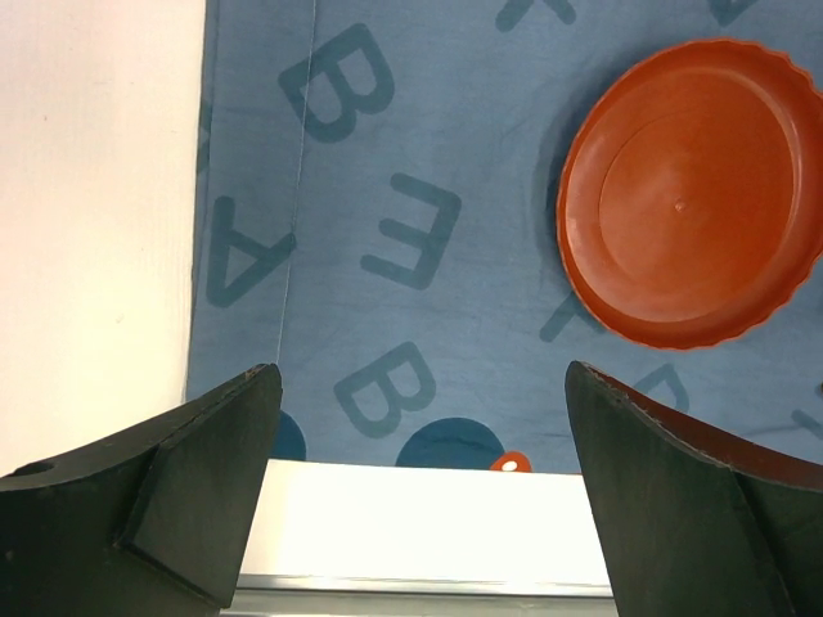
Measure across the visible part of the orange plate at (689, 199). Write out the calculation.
Actual span ≈ 17.4 cm
Edges: (689, 43), (689, 347)
Span in pixels = 347 - 43 = 304 px
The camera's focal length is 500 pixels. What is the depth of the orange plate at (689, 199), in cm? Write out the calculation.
Depth = focal length · actual span / span in pixels = 500 · 17.4 / 304 = 28.6 cm
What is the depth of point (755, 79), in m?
0.282
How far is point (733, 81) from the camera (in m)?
0.285
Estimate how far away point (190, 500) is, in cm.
9.3
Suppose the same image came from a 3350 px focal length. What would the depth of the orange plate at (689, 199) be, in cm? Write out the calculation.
Depth = focal length · actual span / span in pixels = 3350 · 17.4 / 304 = 191.7 cm
